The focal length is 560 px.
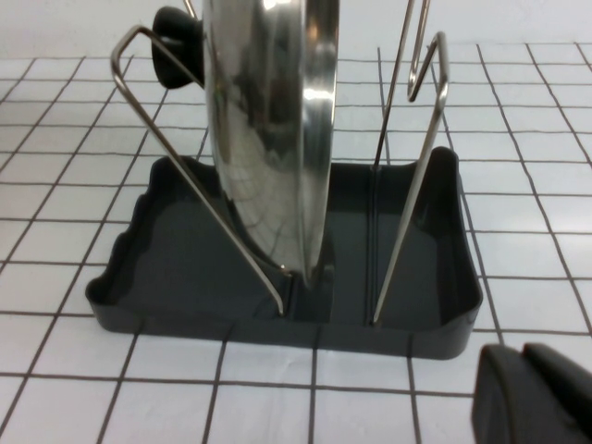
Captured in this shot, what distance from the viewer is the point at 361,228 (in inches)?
14.59

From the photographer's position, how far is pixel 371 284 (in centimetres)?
33.6

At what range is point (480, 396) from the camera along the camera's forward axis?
115mm

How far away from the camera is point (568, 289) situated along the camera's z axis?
33.6 cm

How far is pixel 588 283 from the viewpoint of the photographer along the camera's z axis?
0.339 meters

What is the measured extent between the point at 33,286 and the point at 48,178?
0.354 ft

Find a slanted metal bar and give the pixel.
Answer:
(199, 190)

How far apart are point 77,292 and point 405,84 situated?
33.4cm

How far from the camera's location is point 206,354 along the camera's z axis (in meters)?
0.303

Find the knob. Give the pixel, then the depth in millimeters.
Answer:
[177,42], 247 millimeters

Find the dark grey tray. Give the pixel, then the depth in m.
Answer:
(278,326), 0.294 m

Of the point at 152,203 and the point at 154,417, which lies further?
the point at 152,203

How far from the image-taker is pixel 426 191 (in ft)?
1.257

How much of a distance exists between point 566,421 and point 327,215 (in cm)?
29.9

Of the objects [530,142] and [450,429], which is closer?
[450,429]

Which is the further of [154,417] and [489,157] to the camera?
[489,157]

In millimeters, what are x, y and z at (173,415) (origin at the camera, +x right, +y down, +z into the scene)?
(-60, 90, 278)

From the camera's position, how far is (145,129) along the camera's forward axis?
18.26 inches

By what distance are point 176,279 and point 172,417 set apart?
0.296 feet

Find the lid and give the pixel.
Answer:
(269,139)

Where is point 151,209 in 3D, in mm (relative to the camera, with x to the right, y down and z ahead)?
(-97, -17, 383)
